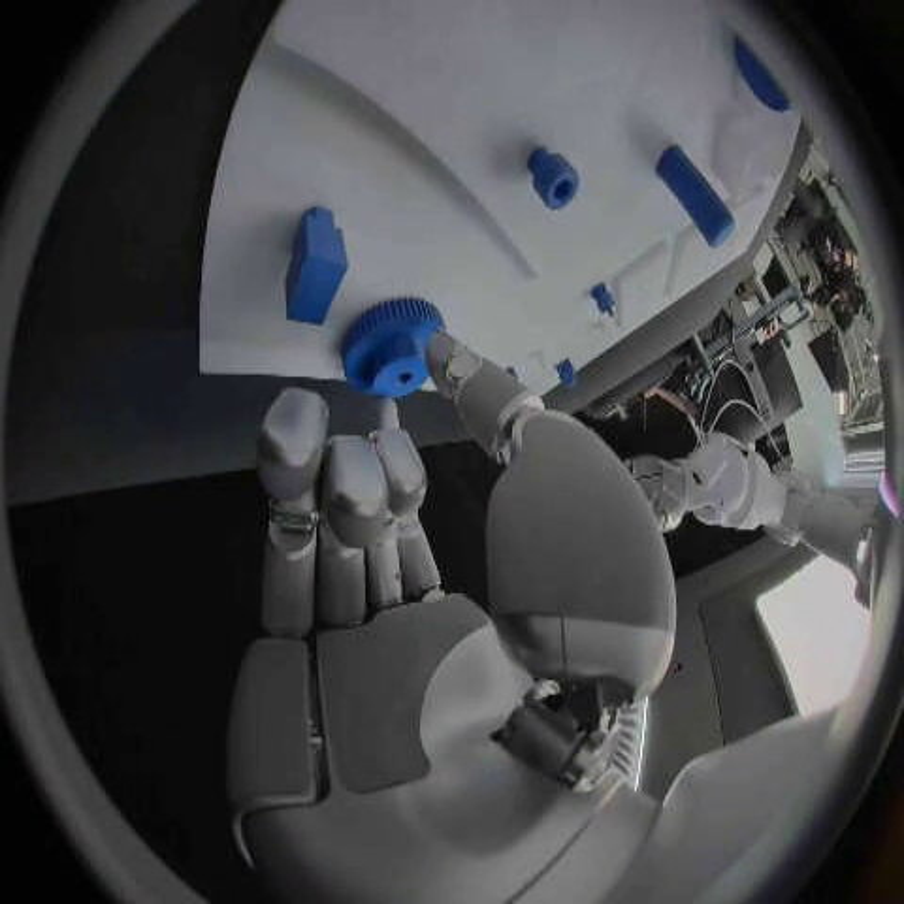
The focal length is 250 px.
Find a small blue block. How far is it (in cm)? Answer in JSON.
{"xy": [313, 266], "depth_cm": 5.6}
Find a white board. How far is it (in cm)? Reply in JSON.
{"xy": [565, 300], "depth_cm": 16.5}
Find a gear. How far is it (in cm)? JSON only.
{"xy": [392, 349], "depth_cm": 11.8}
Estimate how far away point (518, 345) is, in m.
0.203
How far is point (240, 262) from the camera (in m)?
0.062
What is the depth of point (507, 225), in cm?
8.4
